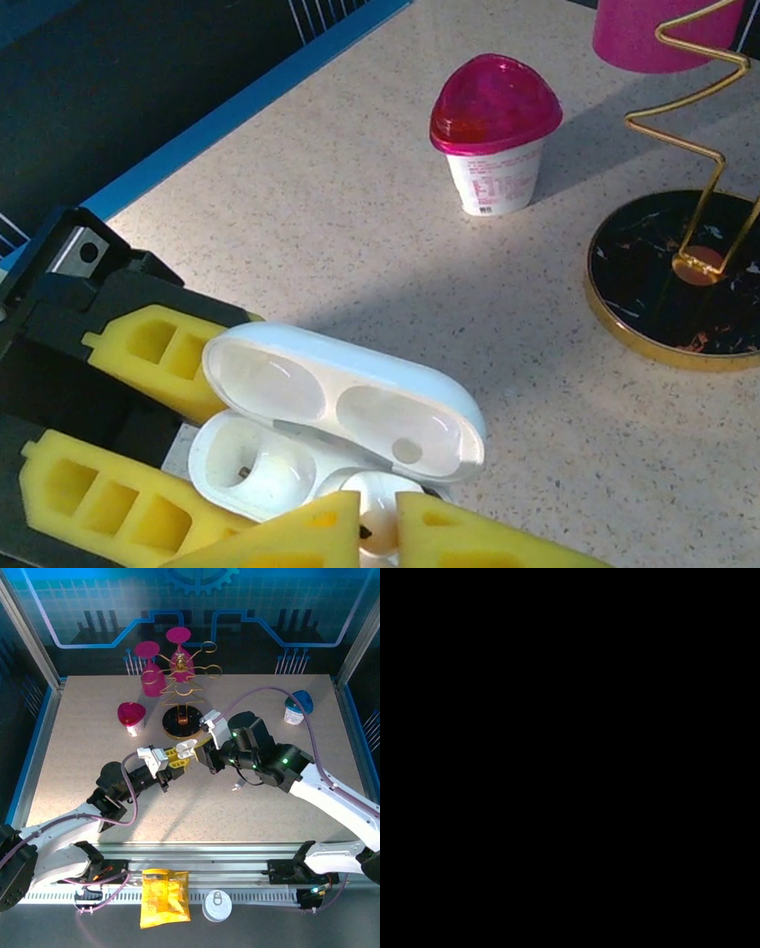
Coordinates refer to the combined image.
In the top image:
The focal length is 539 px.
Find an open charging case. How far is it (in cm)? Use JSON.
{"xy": [344, 418], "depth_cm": 10.5}
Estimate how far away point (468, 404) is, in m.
0.096
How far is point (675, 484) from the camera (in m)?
0.338
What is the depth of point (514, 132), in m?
0.394
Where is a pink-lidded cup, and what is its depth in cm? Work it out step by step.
Location: (492, 138)
Opposite edges: (461, 204), (518, 62)
Apparent size = sqrt((518 - 461)**2 + (204 - 62)**2) = 153 px
Real size ~ 12.1 cm
Depth = focal length * real size / apparent size = 539 * 12.1 / 153 = 42.6 cm
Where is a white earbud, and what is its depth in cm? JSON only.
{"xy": [372, 506], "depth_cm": 9.8}
